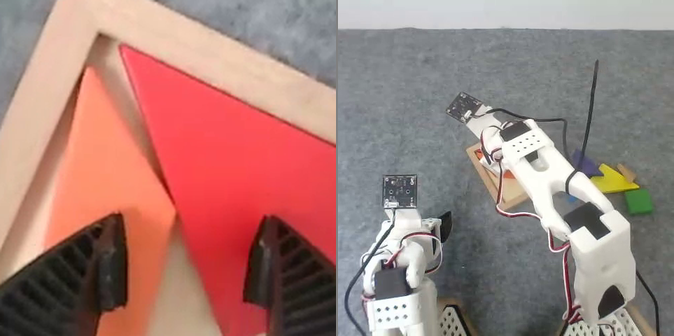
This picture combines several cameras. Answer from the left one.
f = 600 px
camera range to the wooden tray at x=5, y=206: 12.5 cm
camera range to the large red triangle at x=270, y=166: 13.0 cm
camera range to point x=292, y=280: 10.6 cm
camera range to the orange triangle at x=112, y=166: 12.8 cm
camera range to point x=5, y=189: 12.4 cm
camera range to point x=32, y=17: 12.7 cm
